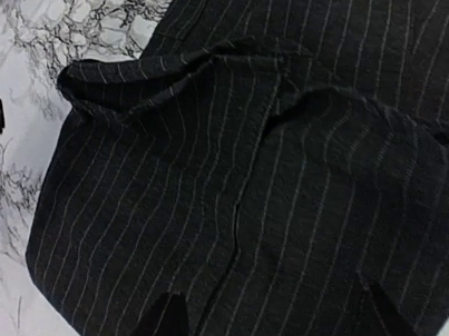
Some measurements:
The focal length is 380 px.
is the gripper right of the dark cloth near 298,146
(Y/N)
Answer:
N.
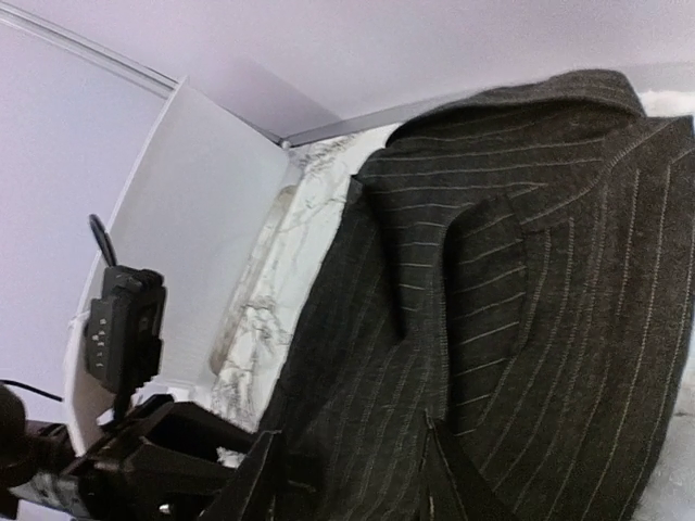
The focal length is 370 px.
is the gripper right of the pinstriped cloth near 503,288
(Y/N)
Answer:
N.
